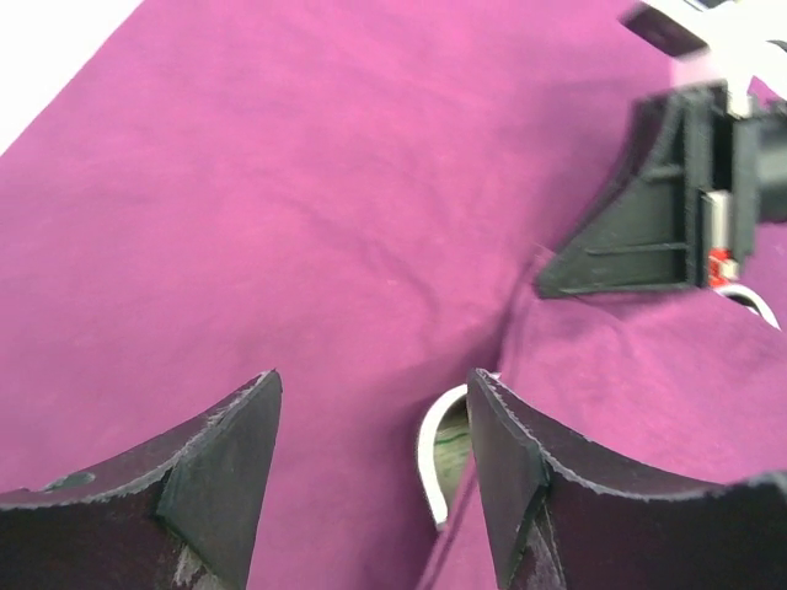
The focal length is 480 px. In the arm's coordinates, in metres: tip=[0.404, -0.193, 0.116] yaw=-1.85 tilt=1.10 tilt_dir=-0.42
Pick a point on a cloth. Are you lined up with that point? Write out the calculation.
Cloth: at (315, 193)
Spot straight below the gripper: (329, 393)
Error right in the image ≈ -0.012 m
Error up in the image ≈ 0.106 m
Image right, in the arm's axes = (cos(yaw), sin(yaw)) = (cos(-1.85), sin(-1.85)) = (-0.276, -0.961)
Image up, in the arm's axes = (-sin(yaw), cos(yaw)) = (0.961, -0.276)
Move = error right · image right + error up · image up = -0.012 · (-0.276, -0.961) + 0.106 · (0.961, -0.276) = (0.105, -0.018) m
Target = tip + move = (0.404, -0.193) + (0.105, -0.018) = (0.509, -0.211) m
Length of the move = √(0.105² + (-0.018)²) = 0.107 m
Lined up (within 0.02 m)? 0.107 ≥ 0.02, so no
